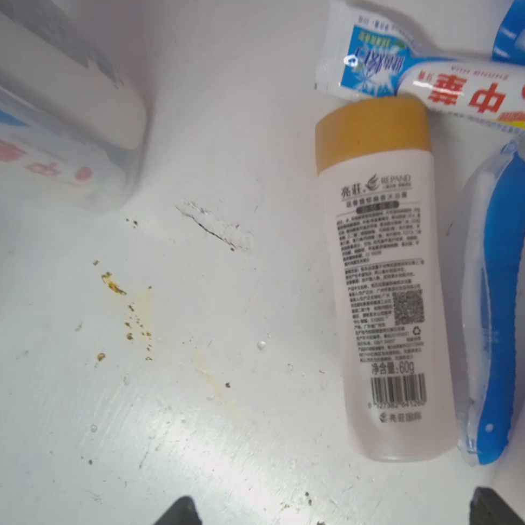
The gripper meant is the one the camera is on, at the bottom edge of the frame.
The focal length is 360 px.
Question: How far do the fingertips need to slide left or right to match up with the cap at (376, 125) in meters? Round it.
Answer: Right by 0.02 meters

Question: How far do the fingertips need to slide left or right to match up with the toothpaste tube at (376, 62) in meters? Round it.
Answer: Right by 0.02 meters

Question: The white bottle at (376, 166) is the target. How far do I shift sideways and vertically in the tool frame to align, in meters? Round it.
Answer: Right by 0.02 meters and up by 0.07 meters

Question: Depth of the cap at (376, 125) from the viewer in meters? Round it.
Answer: 0.13 meters

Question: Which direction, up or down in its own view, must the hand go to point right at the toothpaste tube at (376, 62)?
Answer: Up

